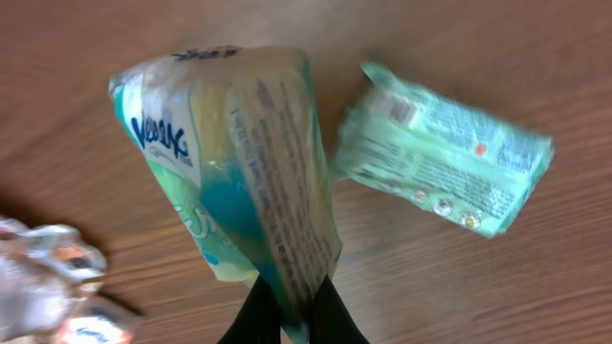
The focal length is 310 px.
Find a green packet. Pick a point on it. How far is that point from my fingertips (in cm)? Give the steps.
Where the fingertips would meet: pixel (302, 284), depth: about 9.5 cm
Green packet: pixel (427, 149), depth: about 18.8 cm
Ahead = object depth - fingertip depth = 18.8 - 9.5 = 9.3 cm
Right of the fingertips: about 7.6 cm
Down from the fingertips: about -4.8 cm
Straight-line distance = sqrt(ahead^2 + right^2 + down^2) = sqrt(9.3^2 + 7.6^2 + (-4.8)^2) = 12.9 cm
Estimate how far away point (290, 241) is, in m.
0.068
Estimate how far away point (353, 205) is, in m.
0.233
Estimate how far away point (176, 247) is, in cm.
25.6
